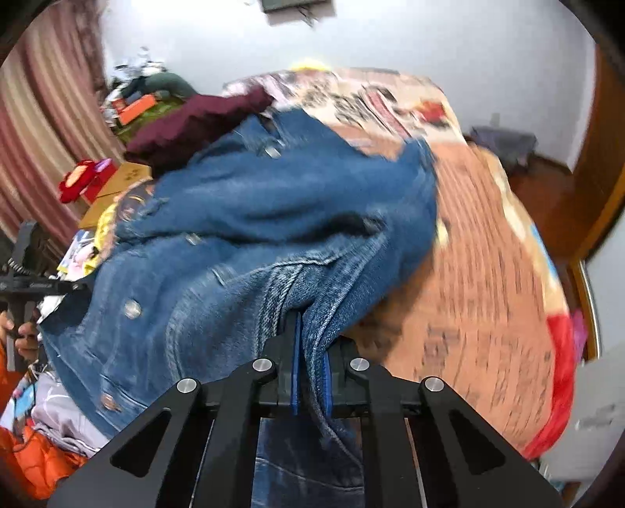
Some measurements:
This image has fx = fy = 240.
1. In terms of depth, which comes first from the camera: point (433, 344) or the maroon garment located at (195, 121)? Tell me briefly.
It's point (433, 344).
2. From where this photo was taken, how far away is point (341, 145)? Tell me briefly.
Around 33.8 centimetres.
3. Compute the depth of point (301, 141) in camera coordinates. Tell me briefly.
Around 33.6 centimetres.
4. Estimate, in the real 3D scene, the distance from the maroon garment located at (195, 121) to the orange printed blanket located at (488, 274). Tell me briefly.
Close to 47.7 centimetres.
5. Looking at this photo, what's the depth of the orange printed blanket located at (488, 274)? Tell me briefly.
It's roughly 14.8 centimetres from the lens.
6. What's the distance to point (255, 73) from the camera position? Tell me briefly.
The depth is 121.5 centimetres.
7. Find the depth of point (415, 84). Tell me briefly.
It's 54.7 centimetres away.
8. whats closer to the camera point (300, 59) or point (335, 364)
Tell me briefly.
Closer: point (335, 364)
